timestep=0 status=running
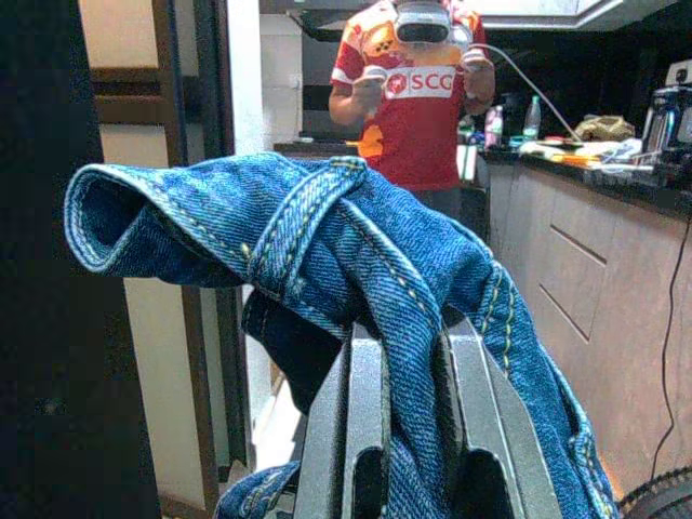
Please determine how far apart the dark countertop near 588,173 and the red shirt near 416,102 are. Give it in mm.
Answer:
541
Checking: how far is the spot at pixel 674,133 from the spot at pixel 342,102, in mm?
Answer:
984
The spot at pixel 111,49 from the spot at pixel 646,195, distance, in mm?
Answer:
1125
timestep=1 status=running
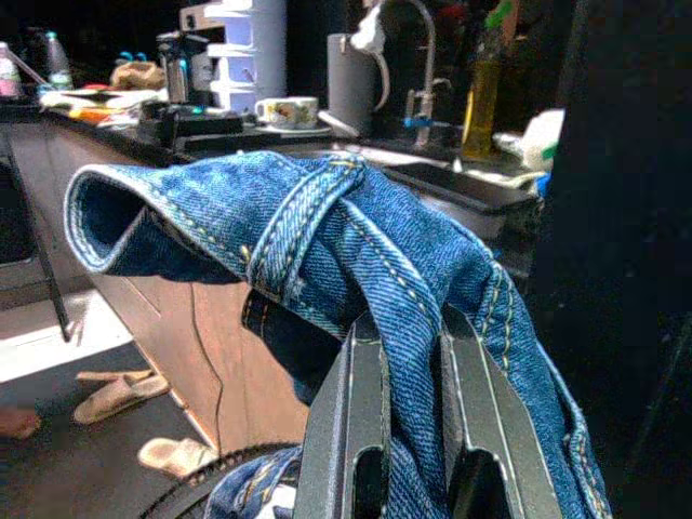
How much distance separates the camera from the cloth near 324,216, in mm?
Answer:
102
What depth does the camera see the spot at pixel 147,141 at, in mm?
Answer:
840
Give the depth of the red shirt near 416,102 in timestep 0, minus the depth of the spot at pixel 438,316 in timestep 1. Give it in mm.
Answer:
1099
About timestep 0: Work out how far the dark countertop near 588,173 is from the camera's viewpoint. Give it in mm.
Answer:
1268
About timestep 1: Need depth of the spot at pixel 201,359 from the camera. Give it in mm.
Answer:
977
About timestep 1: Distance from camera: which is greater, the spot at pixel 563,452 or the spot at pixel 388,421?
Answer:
spot at pixel 563,452
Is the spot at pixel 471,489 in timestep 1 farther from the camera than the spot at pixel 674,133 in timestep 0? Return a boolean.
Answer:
False
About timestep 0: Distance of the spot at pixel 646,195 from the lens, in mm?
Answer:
997
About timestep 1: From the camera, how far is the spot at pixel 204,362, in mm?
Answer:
969
